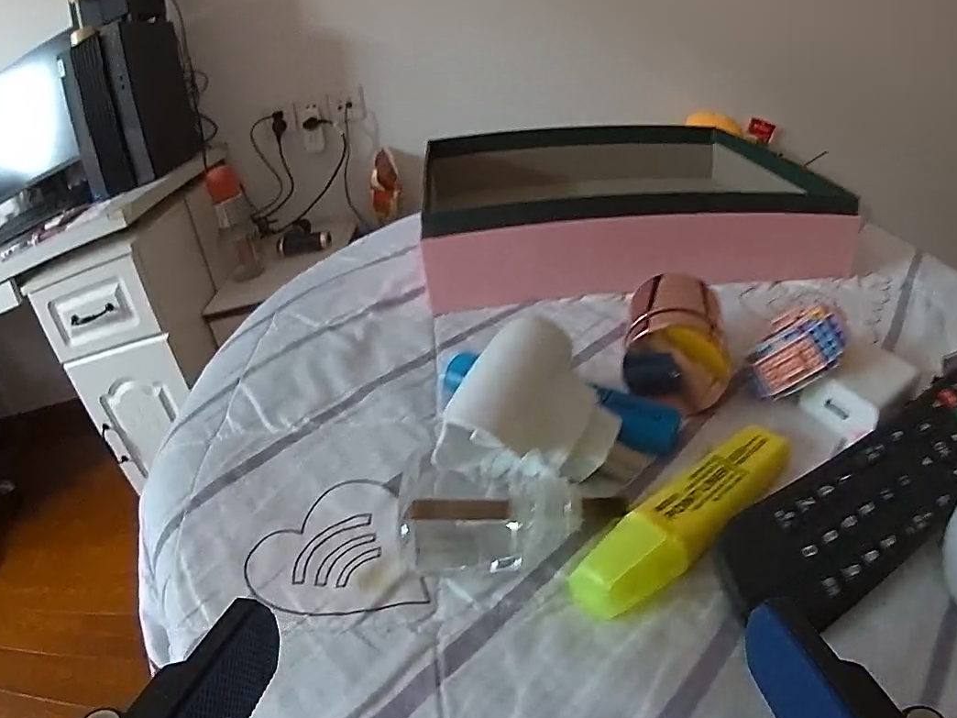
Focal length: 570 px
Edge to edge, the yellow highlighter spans 25 millimetres.
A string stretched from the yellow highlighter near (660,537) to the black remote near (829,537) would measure 53 millimetres.
